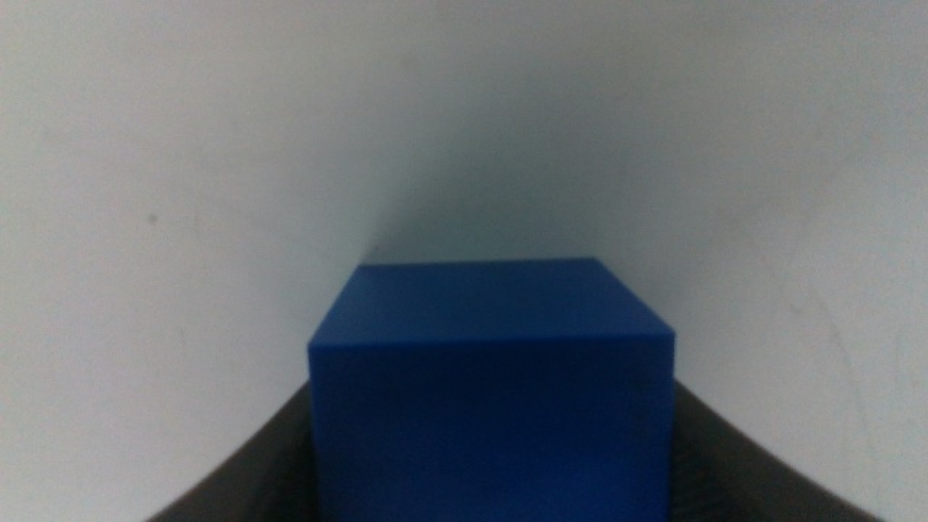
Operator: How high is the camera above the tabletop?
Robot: It's 14.4 cm up.
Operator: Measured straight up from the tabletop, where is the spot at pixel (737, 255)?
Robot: It's 0.0 cm up.
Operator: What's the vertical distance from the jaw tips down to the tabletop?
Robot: The tips are 3.4 cm up.
